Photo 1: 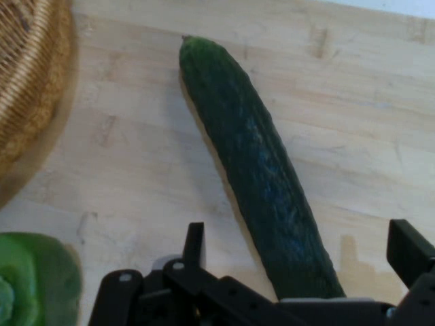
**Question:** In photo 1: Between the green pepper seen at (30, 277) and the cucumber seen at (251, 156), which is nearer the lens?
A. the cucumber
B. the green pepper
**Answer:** B

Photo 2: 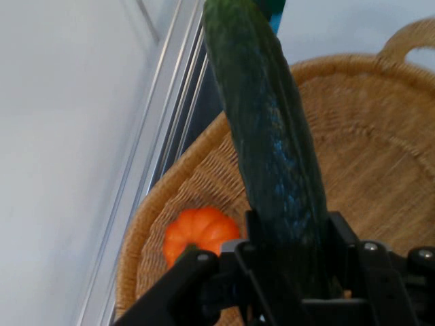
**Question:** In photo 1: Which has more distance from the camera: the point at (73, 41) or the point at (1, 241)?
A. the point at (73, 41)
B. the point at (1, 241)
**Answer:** A

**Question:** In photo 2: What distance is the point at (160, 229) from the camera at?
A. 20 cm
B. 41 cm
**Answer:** B

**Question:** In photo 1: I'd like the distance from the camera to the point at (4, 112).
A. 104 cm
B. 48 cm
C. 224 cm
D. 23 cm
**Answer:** D

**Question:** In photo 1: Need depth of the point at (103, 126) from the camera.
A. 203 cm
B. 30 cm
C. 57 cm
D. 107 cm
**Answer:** B

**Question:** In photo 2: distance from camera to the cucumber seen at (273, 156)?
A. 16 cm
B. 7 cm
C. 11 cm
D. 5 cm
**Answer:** A

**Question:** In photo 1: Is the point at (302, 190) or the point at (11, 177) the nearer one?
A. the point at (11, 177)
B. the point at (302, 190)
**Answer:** B

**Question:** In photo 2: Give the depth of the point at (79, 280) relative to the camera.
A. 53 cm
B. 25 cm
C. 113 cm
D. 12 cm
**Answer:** A

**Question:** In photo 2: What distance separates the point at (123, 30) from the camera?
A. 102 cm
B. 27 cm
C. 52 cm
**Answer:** C

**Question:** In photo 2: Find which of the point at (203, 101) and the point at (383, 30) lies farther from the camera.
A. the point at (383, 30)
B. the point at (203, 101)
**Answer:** B

